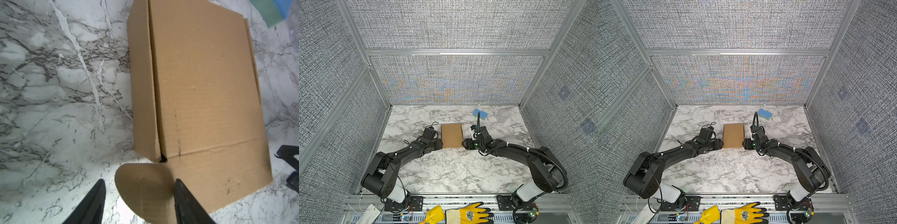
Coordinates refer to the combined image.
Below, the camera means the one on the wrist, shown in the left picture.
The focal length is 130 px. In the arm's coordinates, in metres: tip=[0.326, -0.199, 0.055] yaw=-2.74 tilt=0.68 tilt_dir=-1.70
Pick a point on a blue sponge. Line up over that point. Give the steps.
Blue sponge: at (270, 11)
Spot straight below the gripper: (137, 187)
Gap right in the picture ≈ 0.321 m
Gap up in the picture ≈ 0.280 m
Picture right, in the arm's axes = (cos(yaw), sin(yaw)) = (cos(-2.74), sin(-2.74)) = (-0.920, -0.391)
Picture up, in the arm's axes = (-sin(yaw), cos(yaw)) = (0.391, -0.920)
Move = gap right × picture right + gap up × picture up = 0.321 × (-0.920, -0.391) + 0.280 × (0.391, -0.920) = (-0.186, -0.383) m
Goal = tip + move = (0.326, -0.199) + (-0.186, -0.383) = (0.140, -0.582) m
Distance to move = √((-0.186)² + (-0.383)²) = 0.426 m
Already lined up (within 0.02 m)? 0.426 ≥ 0.02, so no
